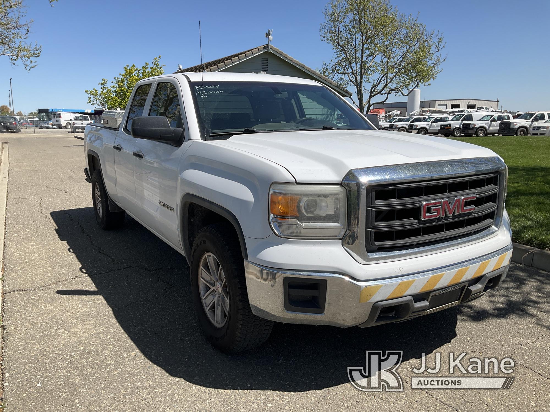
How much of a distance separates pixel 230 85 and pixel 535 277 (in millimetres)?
3499

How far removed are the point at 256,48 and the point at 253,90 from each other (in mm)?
17212

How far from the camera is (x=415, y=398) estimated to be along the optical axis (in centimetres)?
279

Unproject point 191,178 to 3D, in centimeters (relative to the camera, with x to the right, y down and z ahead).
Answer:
(-60, -20, 334)

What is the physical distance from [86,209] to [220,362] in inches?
228

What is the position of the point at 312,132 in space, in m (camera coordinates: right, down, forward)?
(0.30, -0.60, 3.79)

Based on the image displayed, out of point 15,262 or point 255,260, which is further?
point 15,262

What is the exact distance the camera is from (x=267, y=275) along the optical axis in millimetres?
2607

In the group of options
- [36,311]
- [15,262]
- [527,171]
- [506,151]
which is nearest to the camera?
[36,311]

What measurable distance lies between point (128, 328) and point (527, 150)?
16.2 metres

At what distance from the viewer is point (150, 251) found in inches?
220

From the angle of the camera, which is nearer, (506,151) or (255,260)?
(255,260)

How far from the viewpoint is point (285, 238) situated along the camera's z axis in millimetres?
2607

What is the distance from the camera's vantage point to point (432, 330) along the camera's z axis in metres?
3.60

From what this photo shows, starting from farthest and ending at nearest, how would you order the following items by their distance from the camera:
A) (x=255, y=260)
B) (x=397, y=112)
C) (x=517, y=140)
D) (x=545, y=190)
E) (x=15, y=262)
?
(x=397, y=112), (x=517, y=140), (x=545, y=190), (x=15, y=262), (x=255, y=260)

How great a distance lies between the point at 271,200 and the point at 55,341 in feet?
6.78

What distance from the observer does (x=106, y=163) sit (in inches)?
223

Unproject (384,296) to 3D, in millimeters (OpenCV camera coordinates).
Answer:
(596, 493, 2549)

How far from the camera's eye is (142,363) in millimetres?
3154

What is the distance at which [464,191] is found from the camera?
2.87 meters

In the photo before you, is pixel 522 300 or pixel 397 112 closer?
pixel 522 300

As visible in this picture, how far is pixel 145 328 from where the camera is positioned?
3.64 meters

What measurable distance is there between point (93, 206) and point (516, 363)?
6.72 m
